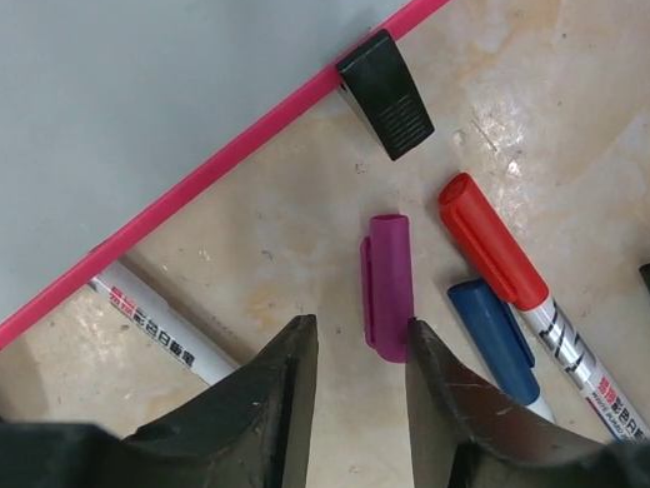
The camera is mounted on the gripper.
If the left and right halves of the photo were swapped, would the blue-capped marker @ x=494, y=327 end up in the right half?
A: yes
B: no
B

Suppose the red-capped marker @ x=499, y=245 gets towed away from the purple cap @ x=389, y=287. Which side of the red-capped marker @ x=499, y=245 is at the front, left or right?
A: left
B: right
B

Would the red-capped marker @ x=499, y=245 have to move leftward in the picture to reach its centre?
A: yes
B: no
A

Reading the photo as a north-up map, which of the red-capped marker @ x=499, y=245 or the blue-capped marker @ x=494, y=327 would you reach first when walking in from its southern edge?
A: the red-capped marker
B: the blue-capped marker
B

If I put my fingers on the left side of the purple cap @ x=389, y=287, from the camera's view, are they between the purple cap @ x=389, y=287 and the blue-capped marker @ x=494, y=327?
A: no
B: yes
A

